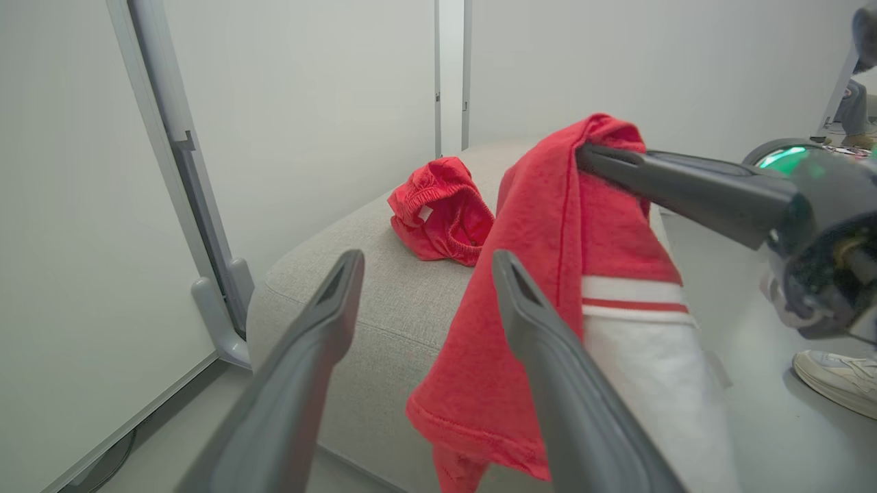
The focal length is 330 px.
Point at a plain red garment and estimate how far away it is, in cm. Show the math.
Location: (442, 220)
Edge pixels: (402, 240), (481, 198)
Apparent size = √((481 - 402)² + (240 - 198)²) = 89 px
Actual size ≈ 11.1 cm
Depth = focal length · actual size / apparent size = 330 · 11.1 / 89 = 41.2 cm
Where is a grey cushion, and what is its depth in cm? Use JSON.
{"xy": [412, 288], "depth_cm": 38.0}
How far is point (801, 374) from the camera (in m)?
0.615
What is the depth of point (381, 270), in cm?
41.3
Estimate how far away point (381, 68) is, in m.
1.029
